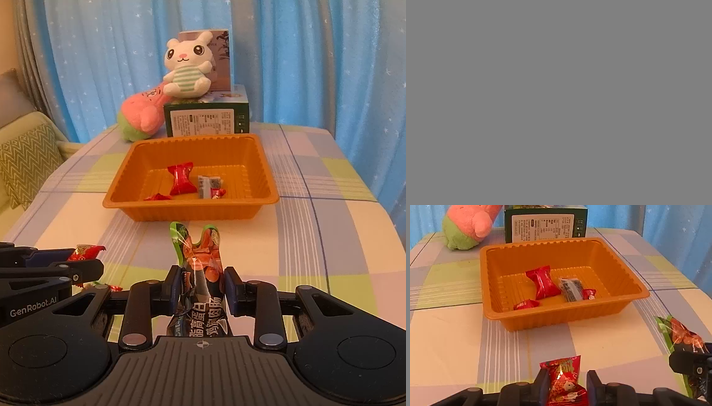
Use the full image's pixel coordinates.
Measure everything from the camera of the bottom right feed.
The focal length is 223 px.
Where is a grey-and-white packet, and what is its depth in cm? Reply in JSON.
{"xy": [572, 289], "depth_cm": 41.1}
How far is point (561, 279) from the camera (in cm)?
43.8
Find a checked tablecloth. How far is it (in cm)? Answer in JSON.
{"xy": [441, 340], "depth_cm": 32.0}
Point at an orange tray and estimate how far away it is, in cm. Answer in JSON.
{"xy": [634, 281], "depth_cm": 39.1}
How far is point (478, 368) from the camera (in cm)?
29.7
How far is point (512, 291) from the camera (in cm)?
42.5
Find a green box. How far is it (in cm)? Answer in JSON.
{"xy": [545, 222], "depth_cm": 49.7}
